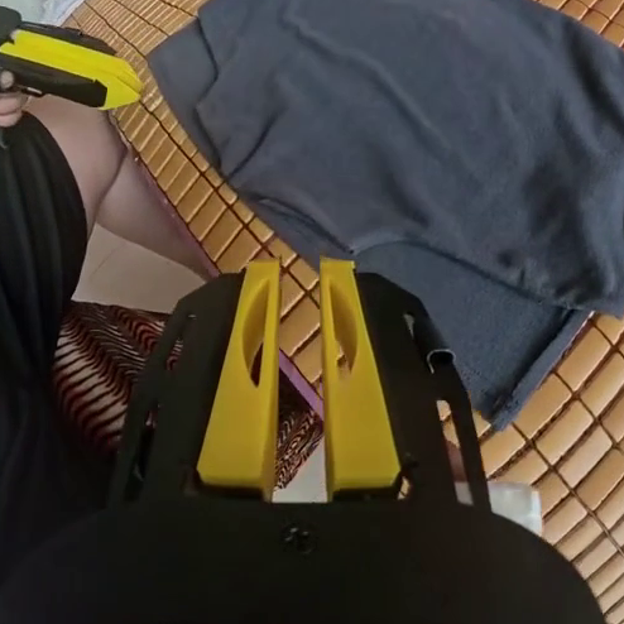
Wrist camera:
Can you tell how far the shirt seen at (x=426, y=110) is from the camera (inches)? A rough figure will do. 9 in.
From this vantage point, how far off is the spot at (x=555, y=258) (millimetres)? 192 mm.
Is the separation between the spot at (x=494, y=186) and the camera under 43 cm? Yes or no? Yes.
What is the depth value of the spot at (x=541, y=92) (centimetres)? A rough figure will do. 20 cm.
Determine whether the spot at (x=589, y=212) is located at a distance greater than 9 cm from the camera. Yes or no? Yes.
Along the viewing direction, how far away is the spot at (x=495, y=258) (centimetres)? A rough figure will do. 20 cm.
